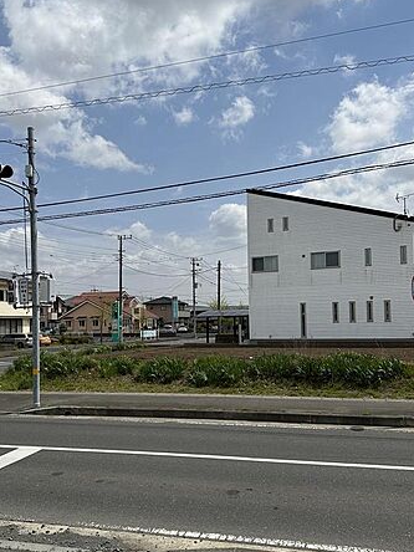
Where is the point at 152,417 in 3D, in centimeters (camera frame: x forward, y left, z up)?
(1166, 116, -300)

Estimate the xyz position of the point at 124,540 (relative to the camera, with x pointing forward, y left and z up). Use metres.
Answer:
(4.70, 0.71, -2.30)

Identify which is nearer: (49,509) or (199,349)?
(49,509)

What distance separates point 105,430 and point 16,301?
686cm

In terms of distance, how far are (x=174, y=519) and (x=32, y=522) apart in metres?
1.36

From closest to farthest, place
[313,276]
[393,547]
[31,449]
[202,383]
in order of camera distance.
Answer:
[393,547]
[31,449]
[202,383]
[313,276]

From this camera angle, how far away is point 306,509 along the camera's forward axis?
5.51 meters

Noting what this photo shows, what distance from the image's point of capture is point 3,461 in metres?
7.61

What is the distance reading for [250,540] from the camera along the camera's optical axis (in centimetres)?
468

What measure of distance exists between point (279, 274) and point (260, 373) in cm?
2453

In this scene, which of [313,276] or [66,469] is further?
[313,276]

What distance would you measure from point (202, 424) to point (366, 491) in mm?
5002

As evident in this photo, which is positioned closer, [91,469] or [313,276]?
[91,469]

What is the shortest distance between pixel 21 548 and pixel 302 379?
11.0 m

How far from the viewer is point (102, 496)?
599 cm

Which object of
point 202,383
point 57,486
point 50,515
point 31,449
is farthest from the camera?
point 202,383

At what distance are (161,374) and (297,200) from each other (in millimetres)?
25603

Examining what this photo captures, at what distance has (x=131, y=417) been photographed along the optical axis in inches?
463

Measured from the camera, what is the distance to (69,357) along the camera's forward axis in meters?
19.0

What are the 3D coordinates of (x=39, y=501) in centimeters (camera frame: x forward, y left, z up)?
(583, 181, -244)

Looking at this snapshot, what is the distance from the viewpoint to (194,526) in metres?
5.03

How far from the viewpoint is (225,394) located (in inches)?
547

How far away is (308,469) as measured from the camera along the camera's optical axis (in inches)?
278
